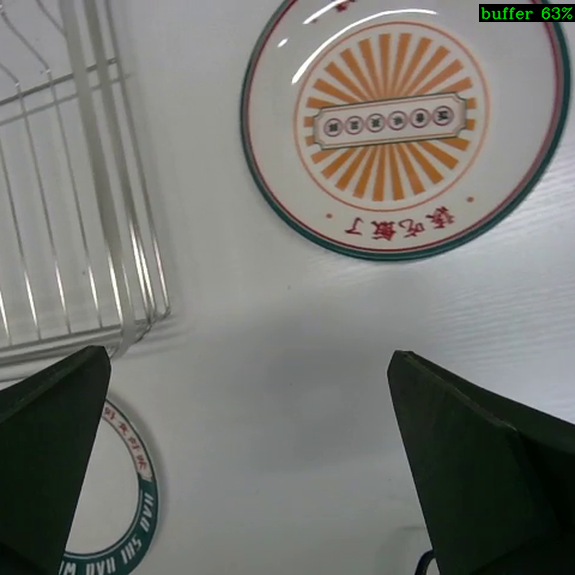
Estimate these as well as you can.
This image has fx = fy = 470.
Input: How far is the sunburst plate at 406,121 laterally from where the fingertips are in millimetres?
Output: 107 millimetres right
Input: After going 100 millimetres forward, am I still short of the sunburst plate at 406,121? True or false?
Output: true
